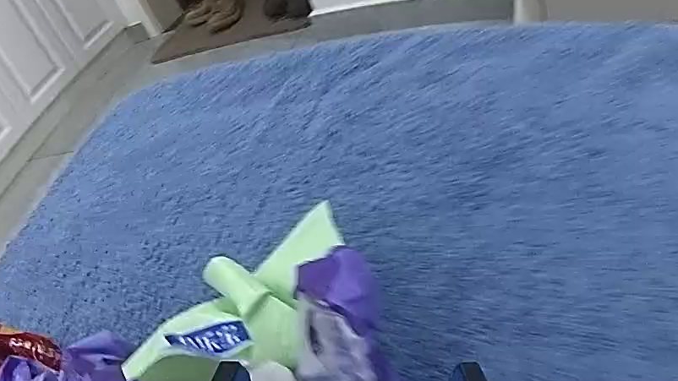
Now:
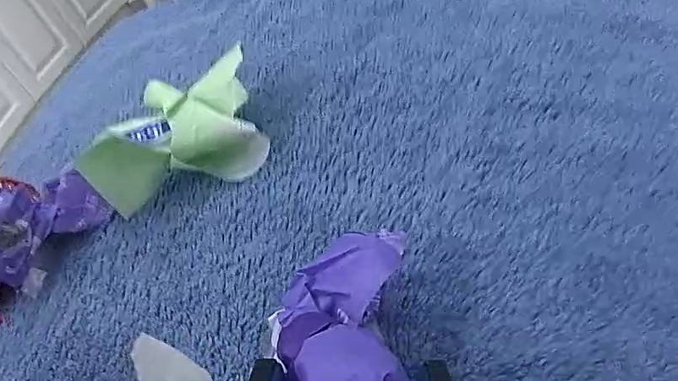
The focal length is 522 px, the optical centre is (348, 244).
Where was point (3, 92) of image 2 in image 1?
out of view
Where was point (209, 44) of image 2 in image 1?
[258, 160]
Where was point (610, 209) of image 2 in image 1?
out of view
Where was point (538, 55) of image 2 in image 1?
out of view
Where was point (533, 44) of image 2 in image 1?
out of view
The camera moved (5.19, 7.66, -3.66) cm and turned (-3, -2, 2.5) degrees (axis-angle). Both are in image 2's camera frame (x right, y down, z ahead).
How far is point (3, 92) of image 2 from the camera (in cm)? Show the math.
Same point in image 1: out of view, so can't triangulate
Estimated depth ≈ 161.3 cm
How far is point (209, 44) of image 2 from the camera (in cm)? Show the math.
Same point in image 1: (258, 160)
Lens distortion: too large to triangulate
Estimated depth ≈ 33.5 cm
